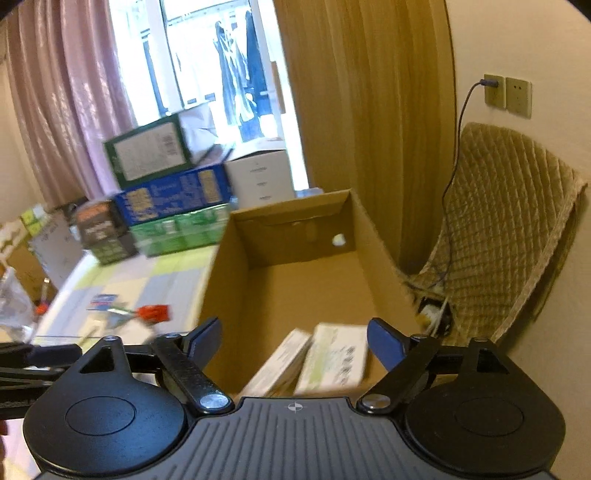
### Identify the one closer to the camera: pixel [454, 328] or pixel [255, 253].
pixel [255, 253]

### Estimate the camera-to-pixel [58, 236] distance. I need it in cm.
106.2

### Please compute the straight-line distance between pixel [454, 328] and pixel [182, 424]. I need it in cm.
80.8

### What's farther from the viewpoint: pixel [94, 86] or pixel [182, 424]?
pixel [94, 86]

